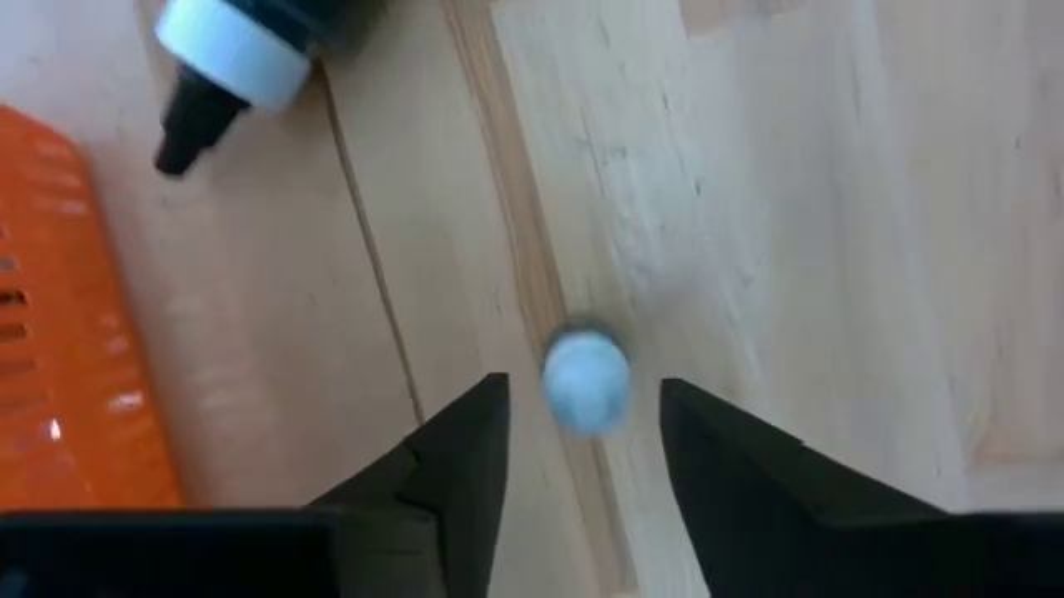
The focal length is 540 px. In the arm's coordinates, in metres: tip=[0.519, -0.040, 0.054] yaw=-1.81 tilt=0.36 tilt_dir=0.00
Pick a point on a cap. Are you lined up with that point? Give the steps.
Cap: at (586, 381)
Where the gripper would land: (586, 398)
Gap right in the image: about 0.001 m
Gap up in the image: about 0.006 m
Image right, in the arm's axes = (cos(yaw), sin(yaw)) = (cos(-1.81), sin(-1.81)) = (-0.237, -0.972)
Image up, in the arm's axes = (-sin(yaw), cos(yaw)) = (0.972, -0.237)
Move = gap right * image right + gap up * image up = 0.001 * (-0.237, -0.972) + 0.006 * (0.972, -0.237) = (0.006, -0.002) m
Target = tip + move = (0.519, -0.040) + (0.006, -0.002) = (0.525, -0.042) m
Distance to move = sqrt(0.006^2 + (-0.002)^2) = 0.006 m
Lined up (within 0.02 m)? 0.006 < 0.02, so yes
